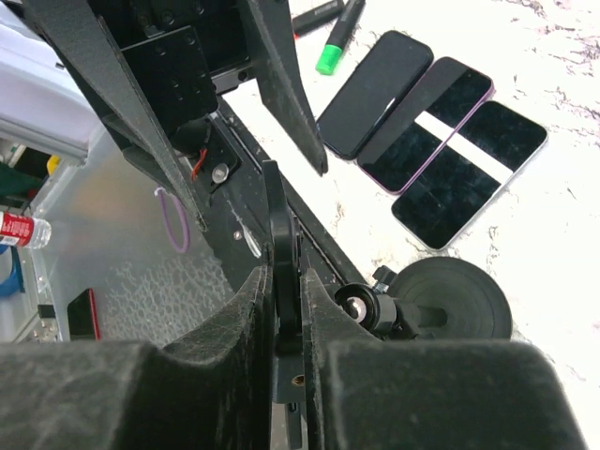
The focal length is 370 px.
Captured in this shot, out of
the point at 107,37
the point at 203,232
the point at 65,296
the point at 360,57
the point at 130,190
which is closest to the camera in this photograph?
the point at 107,37

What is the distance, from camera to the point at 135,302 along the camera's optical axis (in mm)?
582

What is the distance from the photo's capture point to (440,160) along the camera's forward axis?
36.5cm

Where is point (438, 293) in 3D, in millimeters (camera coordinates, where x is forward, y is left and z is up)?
(332, -123, -60)

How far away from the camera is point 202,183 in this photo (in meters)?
0.552

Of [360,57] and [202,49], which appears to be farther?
[360,57]

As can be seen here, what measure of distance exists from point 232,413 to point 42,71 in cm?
47.2

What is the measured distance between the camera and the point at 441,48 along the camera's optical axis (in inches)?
15.66

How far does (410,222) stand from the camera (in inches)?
14.59

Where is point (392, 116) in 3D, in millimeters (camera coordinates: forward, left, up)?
(404, -99, 122)

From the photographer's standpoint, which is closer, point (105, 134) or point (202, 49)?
point (202, 49)

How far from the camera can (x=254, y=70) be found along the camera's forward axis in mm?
193

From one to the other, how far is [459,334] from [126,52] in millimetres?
312

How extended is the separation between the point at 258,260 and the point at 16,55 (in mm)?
339

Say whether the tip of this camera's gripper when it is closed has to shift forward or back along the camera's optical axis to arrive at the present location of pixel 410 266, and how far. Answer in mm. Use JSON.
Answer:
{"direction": "forward", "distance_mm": 209}

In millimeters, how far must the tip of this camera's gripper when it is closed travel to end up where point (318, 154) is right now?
57

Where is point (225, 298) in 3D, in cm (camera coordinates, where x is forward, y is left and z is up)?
(48.4, 10.2, -9.3)

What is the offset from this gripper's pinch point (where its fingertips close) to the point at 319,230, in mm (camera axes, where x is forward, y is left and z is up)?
(284, -25, 17)

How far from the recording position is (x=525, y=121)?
330mm

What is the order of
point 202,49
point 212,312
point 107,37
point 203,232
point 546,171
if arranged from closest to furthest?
point 107,37 → point 202,49 → point 546,171 → point 212,312 → point 203,232

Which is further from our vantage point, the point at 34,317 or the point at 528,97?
the point at 34,317

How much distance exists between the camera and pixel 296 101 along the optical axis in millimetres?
163

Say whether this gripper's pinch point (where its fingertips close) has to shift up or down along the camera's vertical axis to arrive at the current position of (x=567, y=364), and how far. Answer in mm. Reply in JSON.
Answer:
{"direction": "down", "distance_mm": 88}

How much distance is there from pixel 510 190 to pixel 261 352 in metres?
0.318

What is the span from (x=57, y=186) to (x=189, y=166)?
432mm

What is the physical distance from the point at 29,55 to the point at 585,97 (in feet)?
1.779

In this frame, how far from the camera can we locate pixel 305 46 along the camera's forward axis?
0.504 m
